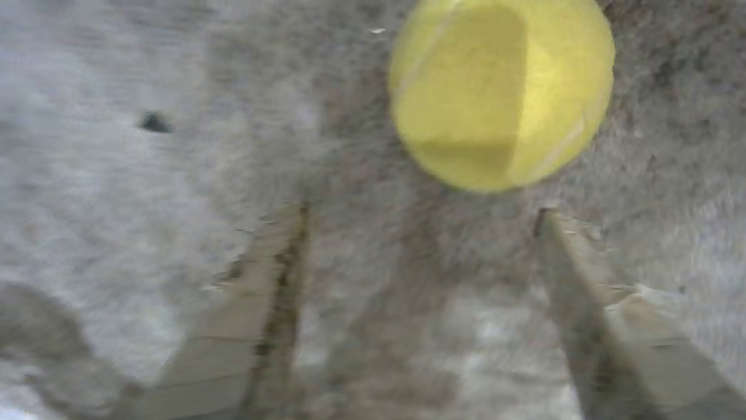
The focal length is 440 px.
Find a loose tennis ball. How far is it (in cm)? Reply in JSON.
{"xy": [501, 92], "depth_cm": 12.1}
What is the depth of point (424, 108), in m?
0.131
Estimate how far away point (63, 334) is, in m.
0.398
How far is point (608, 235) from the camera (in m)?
0.196
